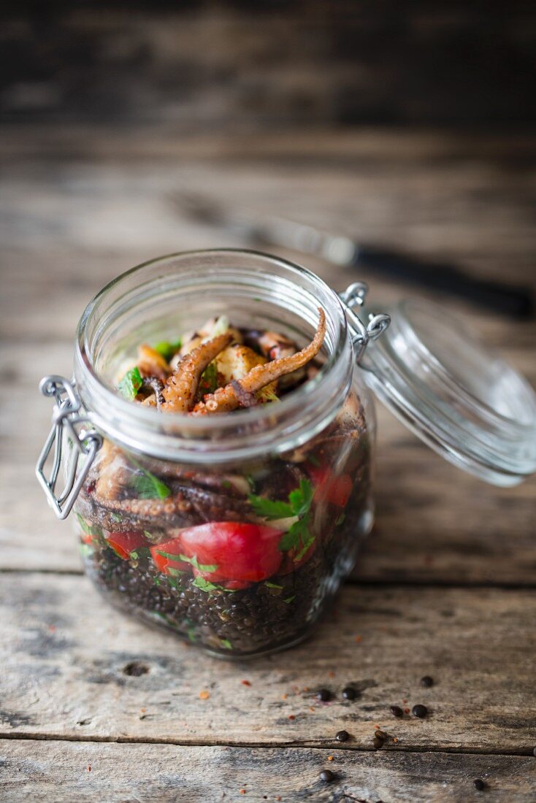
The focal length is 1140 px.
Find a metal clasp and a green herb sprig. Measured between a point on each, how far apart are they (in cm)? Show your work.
Metal clasp: pixel (75, 443), depth ≈ 40.2 cm
Green herb sprig: pixel (287, 511), depth ≈ 38.9 cm
Gap in the image plane ≈ 7.7 cm
Depth gap = 40.2 - 38.9 = 1.3 cm
Total distance = √(gap in the image plane² + depth gap²) = √(7.7² + 1.3²) = 7.8 cm
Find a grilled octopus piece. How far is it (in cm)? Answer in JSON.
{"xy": [259, 377], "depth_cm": 39.4}
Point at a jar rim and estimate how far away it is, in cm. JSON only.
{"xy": [236, 424], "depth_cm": 37.2}
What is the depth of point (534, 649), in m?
0.45
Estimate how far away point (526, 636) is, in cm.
44.9
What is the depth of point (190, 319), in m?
0.48
